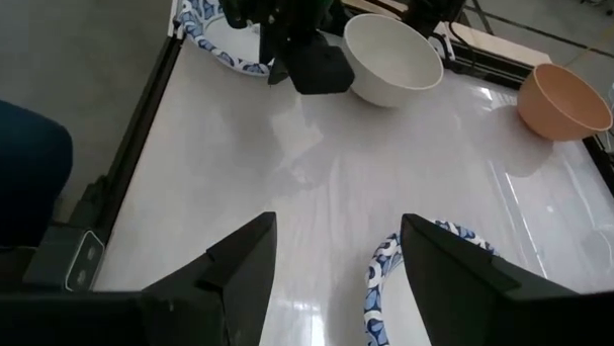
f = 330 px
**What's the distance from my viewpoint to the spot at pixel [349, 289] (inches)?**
The depth is 13 inches.

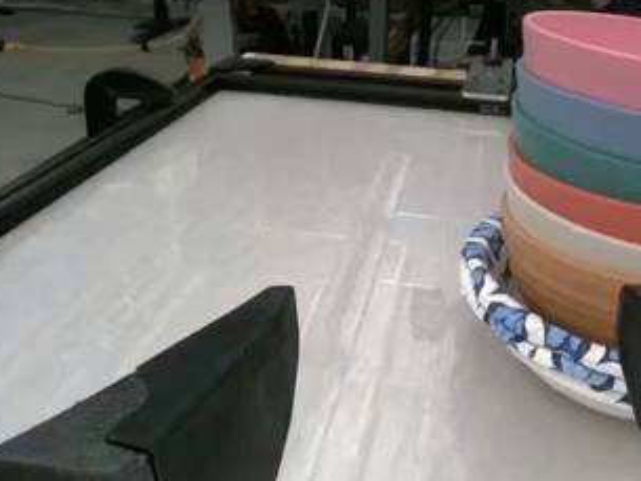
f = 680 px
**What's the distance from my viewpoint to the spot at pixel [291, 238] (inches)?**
The depth is 20 inches.

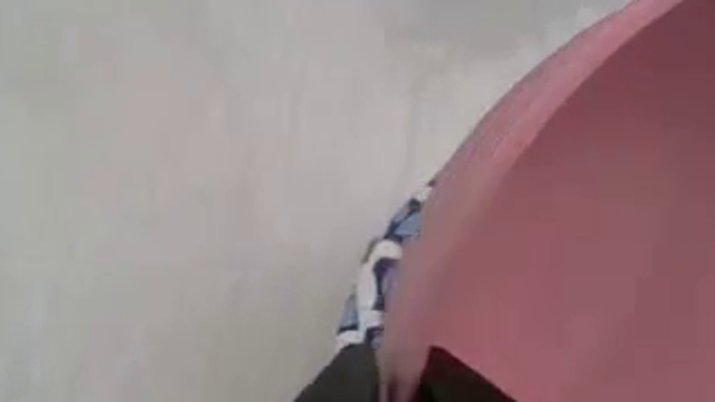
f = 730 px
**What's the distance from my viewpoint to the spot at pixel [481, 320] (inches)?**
The depth is 5 inches.

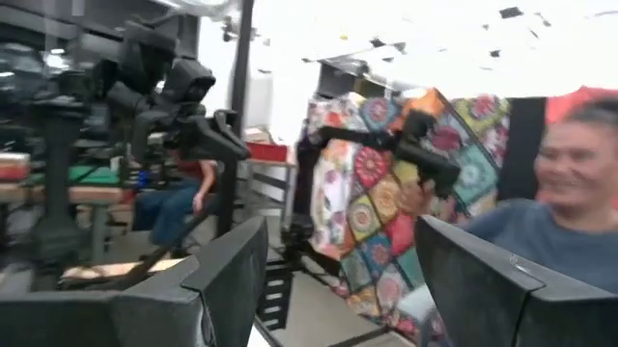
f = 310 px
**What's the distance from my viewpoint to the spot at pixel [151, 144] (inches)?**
The depth is 14 inches.

